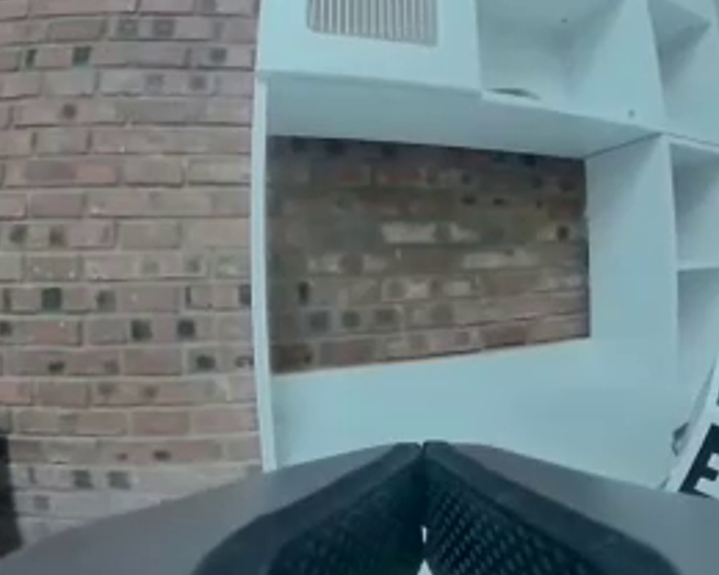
Q: For this image, determine the depth of the surface at (x=230, y=247). Report lengths in m. Tell me briefly.
A: Close to 0.777 meters.
Q: The surface at (x=465, y=565) or the surface at (x=551, y=92): which one is nearer the camera? Answer in a sentence.
A: I'd say the surface at (x=465, y=565).
Q: Tell me if the surface at (x=595, y=156) is nearer to the camera than 0.4 meters. Write 1 for yes and 0 for no.
A: 0
Q: Depth-wise, which is further back, the surface at (x=153, y=167) or the surface at (x=374, y=6)? Answer in a sentence.
A: The surface at (x=153, y=167) is farther.
